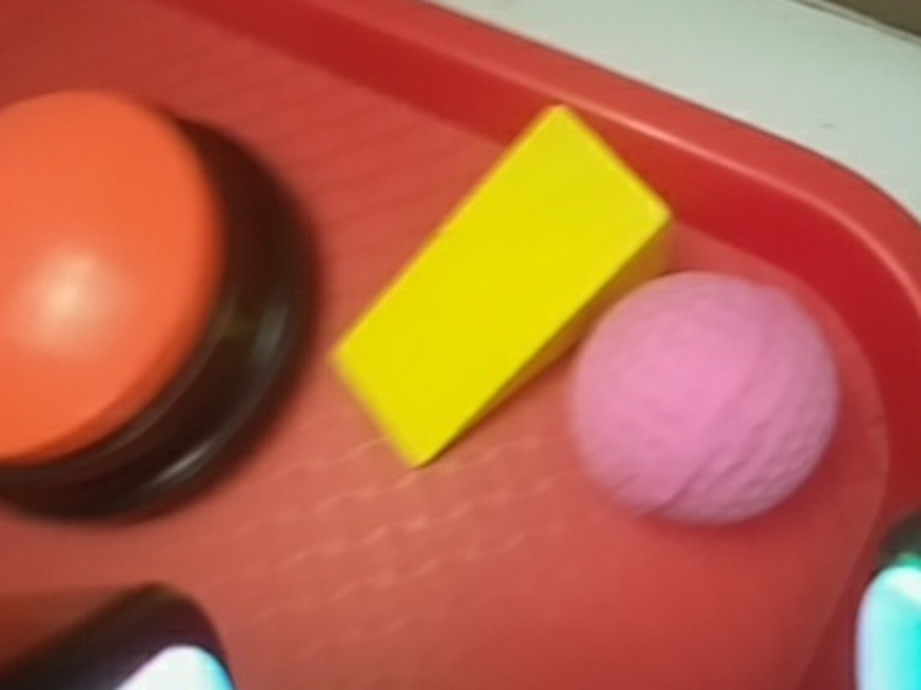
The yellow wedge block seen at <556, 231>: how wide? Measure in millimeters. 31 mm
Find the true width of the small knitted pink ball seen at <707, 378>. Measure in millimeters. 38 mm
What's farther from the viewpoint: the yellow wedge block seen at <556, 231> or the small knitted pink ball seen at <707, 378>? The yellow wedge block
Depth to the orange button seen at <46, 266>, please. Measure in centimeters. 13.7 cm
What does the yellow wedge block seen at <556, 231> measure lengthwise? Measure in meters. 0.064 m
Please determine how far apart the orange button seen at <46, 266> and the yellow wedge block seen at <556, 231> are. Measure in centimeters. 8.7 cm
